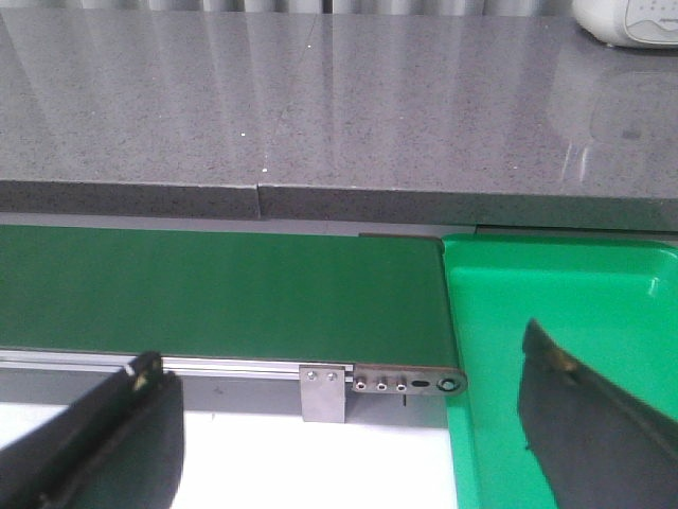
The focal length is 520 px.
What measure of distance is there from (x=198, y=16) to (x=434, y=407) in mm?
876

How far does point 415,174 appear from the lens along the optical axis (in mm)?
537

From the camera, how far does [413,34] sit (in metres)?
0.92

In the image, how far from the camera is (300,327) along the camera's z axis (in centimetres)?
40.6

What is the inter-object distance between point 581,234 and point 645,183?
0.251ft

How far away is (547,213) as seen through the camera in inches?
20.47

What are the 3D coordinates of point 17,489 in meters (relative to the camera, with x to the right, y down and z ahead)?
(-0.040, 0.031, 0.066)

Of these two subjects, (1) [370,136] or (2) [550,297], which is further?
(1) [370,136]

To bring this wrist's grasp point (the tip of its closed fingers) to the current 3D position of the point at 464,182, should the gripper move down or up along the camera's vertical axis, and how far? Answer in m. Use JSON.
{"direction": "up", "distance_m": 0.091}

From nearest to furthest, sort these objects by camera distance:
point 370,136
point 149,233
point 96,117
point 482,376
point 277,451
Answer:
point 277,451, point 482,376, point 149,233, point 370,136, point 96,117

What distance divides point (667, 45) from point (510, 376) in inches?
26.00

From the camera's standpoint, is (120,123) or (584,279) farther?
(120,123)

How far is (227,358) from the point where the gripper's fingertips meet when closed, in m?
0.28

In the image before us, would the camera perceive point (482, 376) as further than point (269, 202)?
No

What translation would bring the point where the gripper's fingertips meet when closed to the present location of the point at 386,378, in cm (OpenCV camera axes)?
(3.3, 6.6, 26.0)

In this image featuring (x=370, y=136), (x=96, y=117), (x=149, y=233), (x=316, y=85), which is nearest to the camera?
(x=149, y=233)

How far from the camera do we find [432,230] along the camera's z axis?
1.791ft

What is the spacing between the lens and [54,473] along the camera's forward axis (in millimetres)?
71

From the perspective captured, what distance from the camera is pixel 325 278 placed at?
0.45 meters

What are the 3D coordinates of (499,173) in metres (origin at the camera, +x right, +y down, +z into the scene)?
(0.169, -0.071, 0.539)

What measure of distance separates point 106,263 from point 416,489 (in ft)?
1.04

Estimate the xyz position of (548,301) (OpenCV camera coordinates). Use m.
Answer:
(0.214, 0.060, 0.529)

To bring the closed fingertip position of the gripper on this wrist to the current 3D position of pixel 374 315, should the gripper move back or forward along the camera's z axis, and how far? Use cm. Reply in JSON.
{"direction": "forward", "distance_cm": 29.9}

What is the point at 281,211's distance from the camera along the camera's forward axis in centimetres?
53.9

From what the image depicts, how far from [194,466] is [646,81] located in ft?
2.48

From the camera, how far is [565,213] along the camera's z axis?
0.52 metres

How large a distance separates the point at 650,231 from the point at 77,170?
0.59 m
